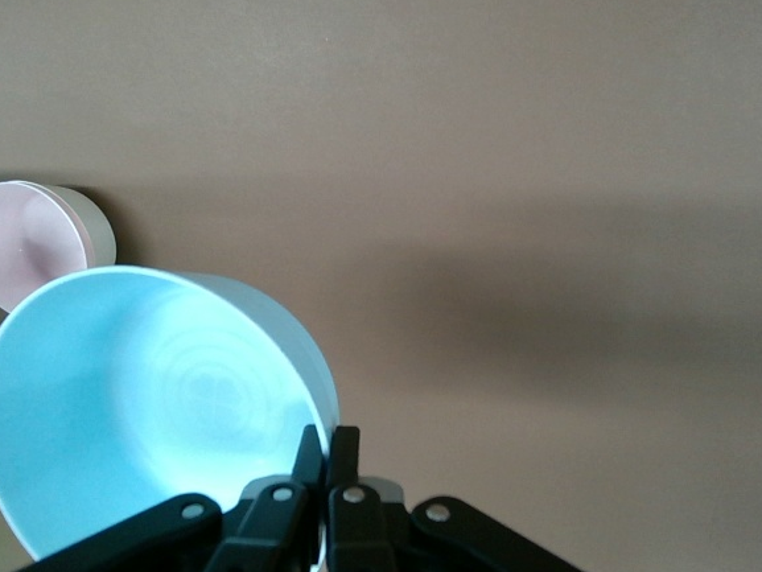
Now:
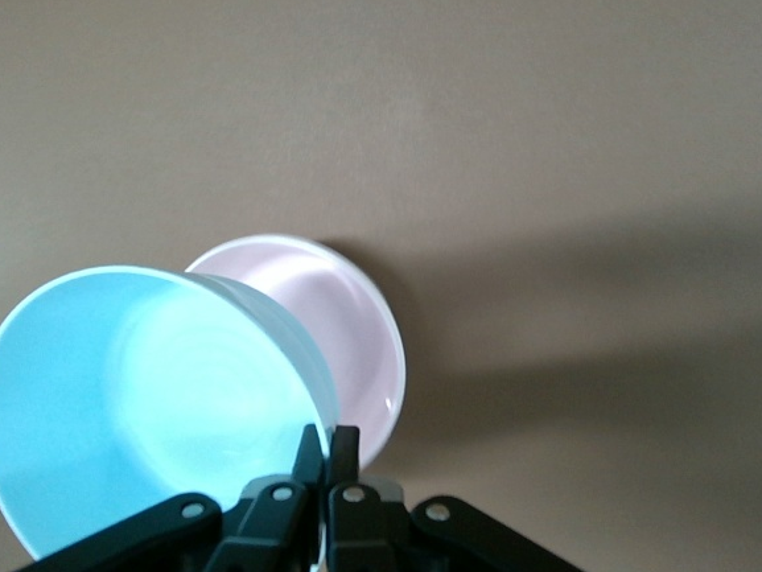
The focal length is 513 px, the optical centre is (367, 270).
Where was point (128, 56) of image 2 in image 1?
out of view
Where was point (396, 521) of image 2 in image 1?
on the gripper
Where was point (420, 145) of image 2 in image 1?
[136, 145]
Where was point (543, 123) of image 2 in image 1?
[199, 149]
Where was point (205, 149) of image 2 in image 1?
[16, 115]
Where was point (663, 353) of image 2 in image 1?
hidden
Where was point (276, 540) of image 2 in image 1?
on the gripper
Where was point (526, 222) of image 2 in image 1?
[186, 201]
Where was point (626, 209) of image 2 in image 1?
[235, 206]
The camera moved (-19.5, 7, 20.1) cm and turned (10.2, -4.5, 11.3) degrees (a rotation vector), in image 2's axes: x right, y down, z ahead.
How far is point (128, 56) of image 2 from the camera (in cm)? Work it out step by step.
In image 1: out of view, so can't triangulate
Estimated depth: about 27.6 cm
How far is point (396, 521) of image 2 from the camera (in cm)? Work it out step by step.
In image 1: it moves with the camera, so can't triangulate
Estimated depth: about 11.3 cm
